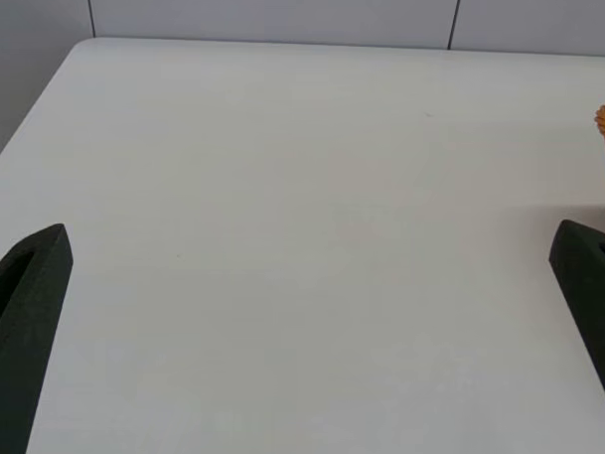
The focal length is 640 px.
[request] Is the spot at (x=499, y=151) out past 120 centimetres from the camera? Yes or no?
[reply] No.
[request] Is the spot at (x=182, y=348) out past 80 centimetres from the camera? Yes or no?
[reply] No.
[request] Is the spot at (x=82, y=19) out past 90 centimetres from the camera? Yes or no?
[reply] No.
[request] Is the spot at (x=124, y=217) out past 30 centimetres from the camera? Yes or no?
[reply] Yes.
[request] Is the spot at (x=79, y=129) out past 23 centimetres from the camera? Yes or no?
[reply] Yes.
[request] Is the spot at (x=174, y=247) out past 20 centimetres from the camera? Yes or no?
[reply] Yes.
